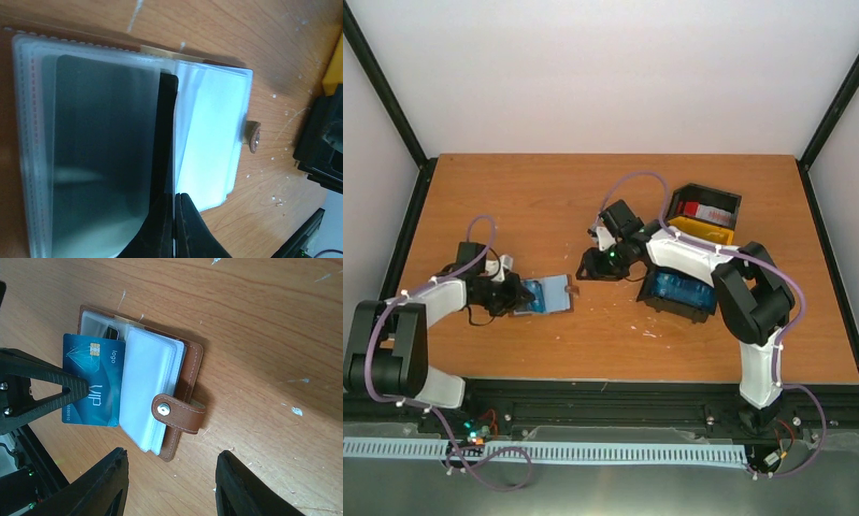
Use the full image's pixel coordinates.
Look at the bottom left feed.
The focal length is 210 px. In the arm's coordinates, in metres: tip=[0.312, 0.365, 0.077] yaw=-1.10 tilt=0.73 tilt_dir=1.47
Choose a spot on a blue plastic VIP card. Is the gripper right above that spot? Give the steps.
Blue plastic VIP card: at (96, 384)
Going straight down, the gripper lands at: (230, 424)
Gap right in the image ≈ -0.115 m
Gap up in the image ≈ 0.024 m
Image right, in the arm's axes = (cos(yaw), sin(yaw)) = (cos(-1.10), sin(-1.10)) = (0.454, -0.891)
Image up, in the arm's axes = (-sin(yaw), cos(yaw)) = (0.891, 0.454)
Move = gap right * image right + gap up * image up = -0.115 * (0.454, -0.891) + 0.024 * (0.891, 0.454) = (-0.031, 0.113) m
New position = tip + move = (0.312, 0.365) + (-0.031, 0.113) = (0.281, 0.478) m
Length of the move = sqrt((-0.031)^2 + 0.113^2) = 0.117 m
Lined up (within 0.02 m)? 0.117 >= 0.02, so no
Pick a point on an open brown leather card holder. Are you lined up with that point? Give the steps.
Open brown leather card holder: at (185, 378)
Going straight down, the gripper lands at: (230, 424)
Gap right in the image ≈ -0.034 m
Gap up in the image ≈ 0.030 m
Image right, in the arm's axes = (cos(yaw), sin(yaw)) = (cos(-1.10), sin(-1.10)) = (0.454, -0.891)
Image up, in the arm's axes = (-sin(yaw), cos(yaw)) = (0.891, 0.454)
Move = gap right * image right + gap up * image up = -0.034 * (0.454, -0.891) + 0.030 * (0.891, 0.454) = (0.011, 0.044) m
New position = tip + move = (0.312, 0.365) + (0.011, 0.044) = (0.323, 0.409) m
Length of the move = sqrt(0.011^2 + 0.044^2) = 0.045 m
Lined up (within 0.02 m)? 0.045 >= 0.02, so no
